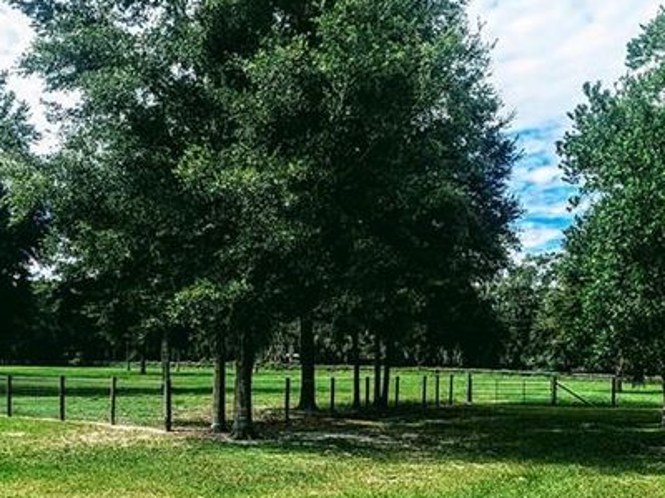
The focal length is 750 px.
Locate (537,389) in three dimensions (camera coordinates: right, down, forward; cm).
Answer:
(1059, 724, 3707)

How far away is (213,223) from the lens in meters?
14.6

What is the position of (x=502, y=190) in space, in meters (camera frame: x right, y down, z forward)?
(5.24, -1.79, 22.43)

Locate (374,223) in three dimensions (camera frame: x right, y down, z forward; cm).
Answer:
(91, -49, 1496)

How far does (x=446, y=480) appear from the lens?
9994mm

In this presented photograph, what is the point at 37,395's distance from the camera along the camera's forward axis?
94.1ft

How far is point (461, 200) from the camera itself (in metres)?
16.7

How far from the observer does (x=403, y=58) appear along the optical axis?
1281 centimetres

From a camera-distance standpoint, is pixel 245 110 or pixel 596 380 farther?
pixel 596 380

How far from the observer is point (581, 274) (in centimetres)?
1125

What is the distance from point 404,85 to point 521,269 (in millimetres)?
11592

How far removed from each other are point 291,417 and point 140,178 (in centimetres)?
801

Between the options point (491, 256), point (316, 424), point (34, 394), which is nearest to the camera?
point (316, 424)

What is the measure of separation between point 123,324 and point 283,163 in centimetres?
775

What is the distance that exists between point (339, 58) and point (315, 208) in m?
2.53

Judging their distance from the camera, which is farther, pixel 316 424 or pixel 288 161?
pixel 316 424

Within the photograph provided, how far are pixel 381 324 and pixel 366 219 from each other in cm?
761

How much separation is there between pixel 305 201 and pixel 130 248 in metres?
3.63

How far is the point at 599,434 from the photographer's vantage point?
52.6 feet

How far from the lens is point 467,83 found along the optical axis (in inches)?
699

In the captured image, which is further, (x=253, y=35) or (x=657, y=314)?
(x=253, y=35)

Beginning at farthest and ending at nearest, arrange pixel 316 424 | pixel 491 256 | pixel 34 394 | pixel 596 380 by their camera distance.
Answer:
pixel 596 380 → pixel 34 394 → pixel 491 256 → pixel 316 424

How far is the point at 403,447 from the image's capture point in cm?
1396
